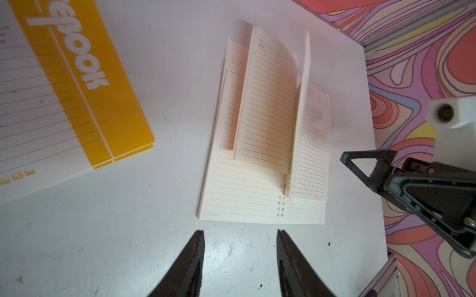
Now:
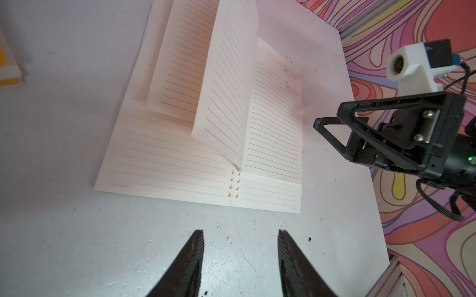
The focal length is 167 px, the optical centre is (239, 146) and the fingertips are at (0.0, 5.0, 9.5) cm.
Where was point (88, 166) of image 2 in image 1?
[194, 202]
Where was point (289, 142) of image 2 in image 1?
[319, 166]
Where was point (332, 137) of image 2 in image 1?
[358, 171]
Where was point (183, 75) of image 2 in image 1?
[256, 131]
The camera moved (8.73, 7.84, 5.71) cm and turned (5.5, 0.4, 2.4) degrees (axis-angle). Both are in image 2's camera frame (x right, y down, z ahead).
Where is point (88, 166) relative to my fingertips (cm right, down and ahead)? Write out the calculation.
Match in image 1: (194, 202)
Lens distortion: small
Corrected for the turn = (194, 202) rotated by (-5.5, -0.4, -2.4) degrees = (194, 223)
Shift in x = 194 - 88 = 106 px
Pixels from centre = 194 - 239 = -45 px
Depth = (focal length · move right - pixels from centre · move ahead) / shift = (167 · 8.73 - (-45) · 5.71) / 106 = (1457.91 - (-256.95)) / 106 = 1714.86 / 106 = 16.2 cm
Right of the camera = (x - centre x) · depth / focal length = (88 - 239) · 16.2 / 167 = -14.6 cm
Down from the camera = (y - centre y) · depth / focal length = (166 - 146) · 16.2 / 167 = 1.9 cm
Offset = (right, down, depth) - fingertips = (-14.6, 1.9, 16.2) - (0.0, 5.0, 9.5) = (-14.6, -3.1, 6.7) cm
Is that point where the fingertips would close? no
